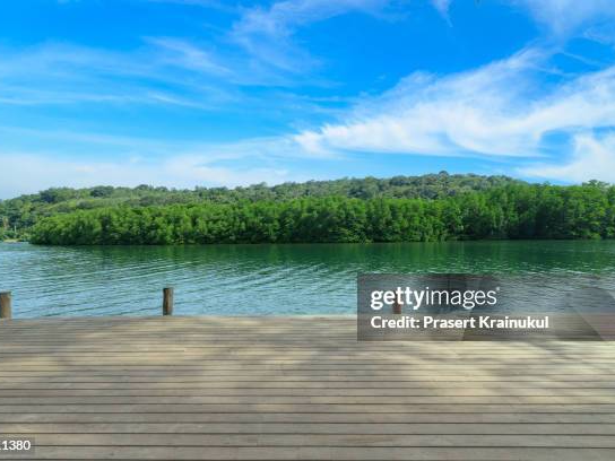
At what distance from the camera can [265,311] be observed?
18.0m

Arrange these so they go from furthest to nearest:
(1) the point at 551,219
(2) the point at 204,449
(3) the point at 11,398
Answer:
(1) the point at 551,219
(3) the point at 11,398
(2) the point at 204,449

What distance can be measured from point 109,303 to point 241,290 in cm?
657

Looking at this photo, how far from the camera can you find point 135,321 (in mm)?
7526

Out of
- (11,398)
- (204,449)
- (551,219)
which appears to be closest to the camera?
(204,449)

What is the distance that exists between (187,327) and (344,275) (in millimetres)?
22371

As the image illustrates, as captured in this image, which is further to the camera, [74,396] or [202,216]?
[202,216]

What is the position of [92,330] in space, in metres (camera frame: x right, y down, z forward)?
(-3.49, 1.62, 6.87)

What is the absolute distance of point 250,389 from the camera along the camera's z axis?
4.37 m

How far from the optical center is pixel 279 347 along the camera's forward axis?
5823 mm

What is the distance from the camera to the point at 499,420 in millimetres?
3711

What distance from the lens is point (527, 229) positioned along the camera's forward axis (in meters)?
75.0

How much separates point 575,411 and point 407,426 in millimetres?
1579

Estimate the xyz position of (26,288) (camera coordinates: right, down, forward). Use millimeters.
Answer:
(-16371, 3397, 24574)

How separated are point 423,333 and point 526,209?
79.4 m

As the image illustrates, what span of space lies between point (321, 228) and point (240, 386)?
7152 cm

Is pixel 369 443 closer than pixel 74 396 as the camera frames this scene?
Yes

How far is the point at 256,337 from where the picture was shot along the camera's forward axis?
249 inches

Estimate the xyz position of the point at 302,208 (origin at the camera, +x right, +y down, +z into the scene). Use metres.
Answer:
(-0.98, -4.04, 79.07)

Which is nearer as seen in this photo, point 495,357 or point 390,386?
point 390,386

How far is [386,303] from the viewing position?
1226 cm

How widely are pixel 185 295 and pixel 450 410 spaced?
19.5m

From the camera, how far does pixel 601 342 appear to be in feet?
20.0
